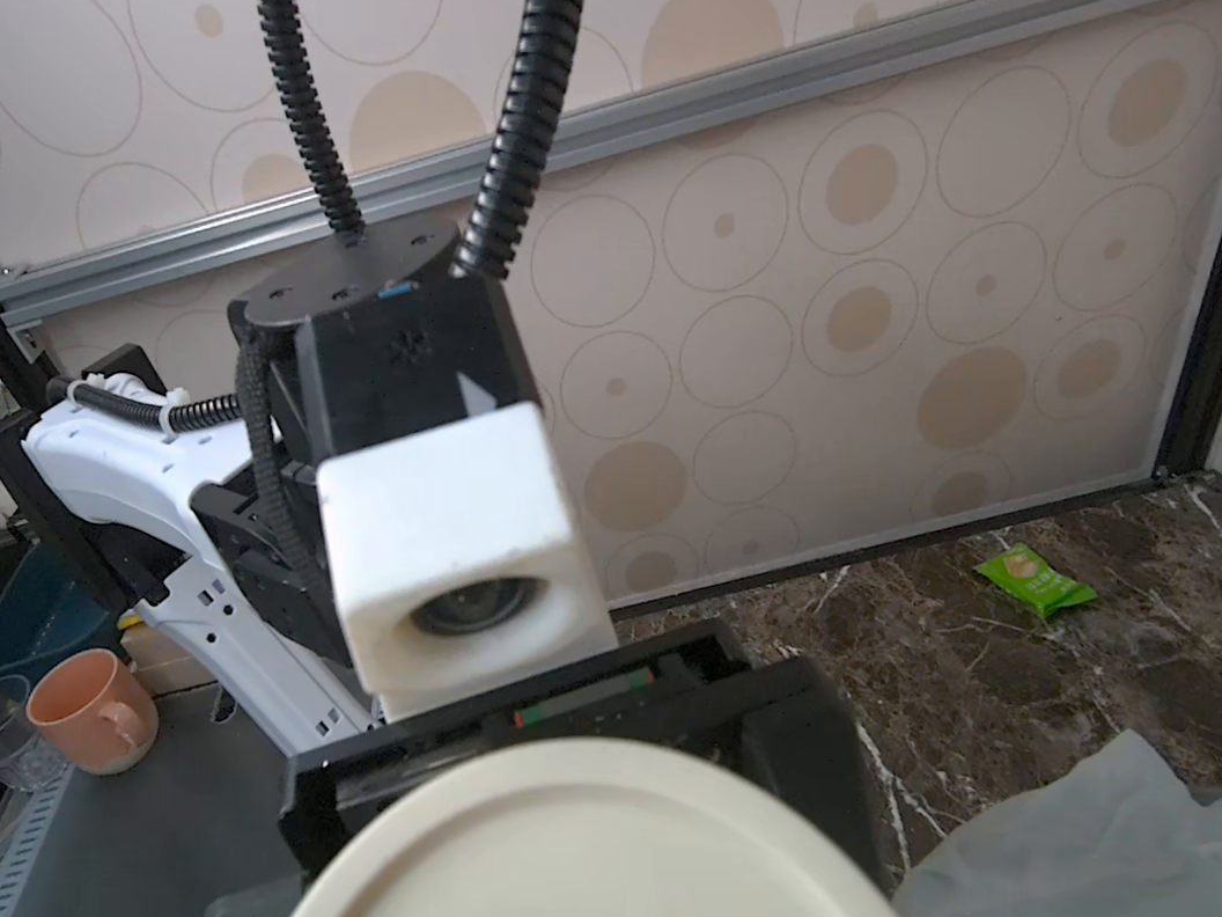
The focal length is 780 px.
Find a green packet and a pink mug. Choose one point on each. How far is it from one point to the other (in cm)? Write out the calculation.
Green packet: at (1021, 573), depth ≈ 70.3 cm
Pink mug: at (95, 712), depth ≈ 73.8 cm
Offset in the image plane ≈ 86.7 cm
Depth offset = 73.8 - 70.3 = 3.5 cm
Distance = √(offset in the image plane² + depth offset²) = √(86.7² + 3.5²) = 86.8 cm
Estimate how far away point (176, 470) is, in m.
0.33
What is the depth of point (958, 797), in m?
0.58
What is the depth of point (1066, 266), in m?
0.69
